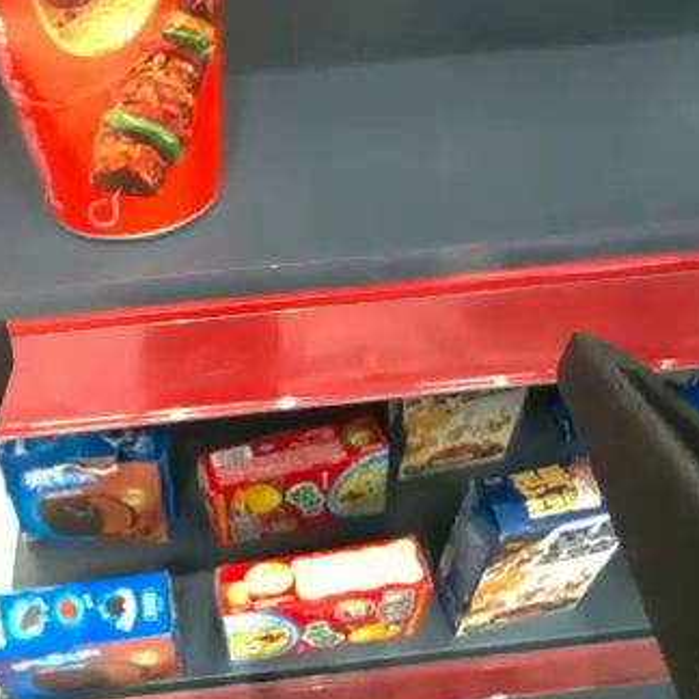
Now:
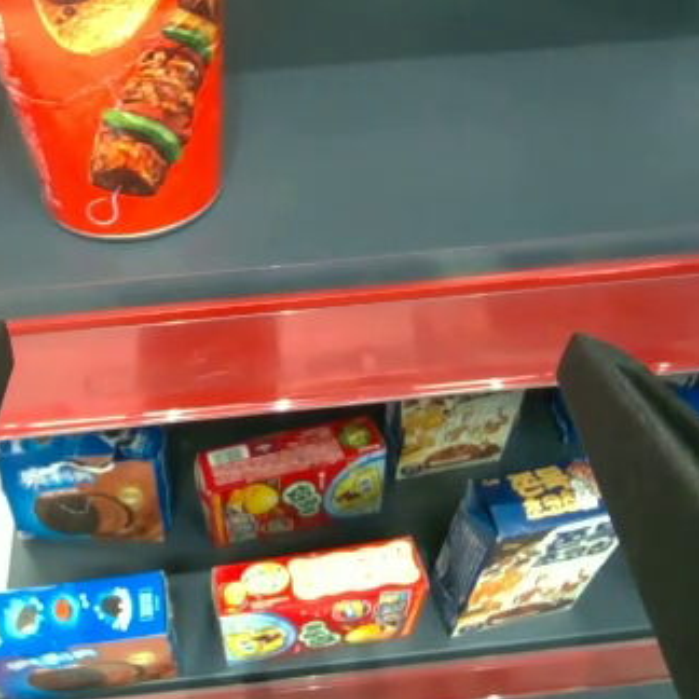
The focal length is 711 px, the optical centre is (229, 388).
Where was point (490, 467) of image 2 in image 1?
[493, 466]
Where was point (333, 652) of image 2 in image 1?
[337, 652]
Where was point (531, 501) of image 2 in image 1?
[534, 500]
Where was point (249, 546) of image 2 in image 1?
[253, 546]
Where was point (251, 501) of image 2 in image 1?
[254, 501]
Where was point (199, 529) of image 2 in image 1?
[203, 529]
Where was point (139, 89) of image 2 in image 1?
[139, 91]
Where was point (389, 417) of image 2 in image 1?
[391, 417]
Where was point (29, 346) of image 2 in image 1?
[30, 346]
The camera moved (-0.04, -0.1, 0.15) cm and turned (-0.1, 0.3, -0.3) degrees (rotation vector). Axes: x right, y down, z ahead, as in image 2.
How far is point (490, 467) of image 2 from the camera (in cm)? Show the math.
Match in image 1: (493, 466)
Lens distortion: small
Corrected for the turn = (493, 466) rotated by (0.1, -0.3, 0.3) degrees = (488, 466)
Parallax in x = 488 − 490 = -2 px, too small to triangulate
Estimated depth ≈ 66.4 cm
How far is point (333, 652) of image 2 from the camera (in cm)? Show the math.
Match in image 1: (337, 652)
Lens distortion: small
Corrected for the turn = (337, 652) rotated by (0.1, -0.3, 0.3) degrees = (332, 651)
Parallax in x = 332 − 333 = -1 px, too small to triangulate
Estimated depth ≈ 56.9 cm
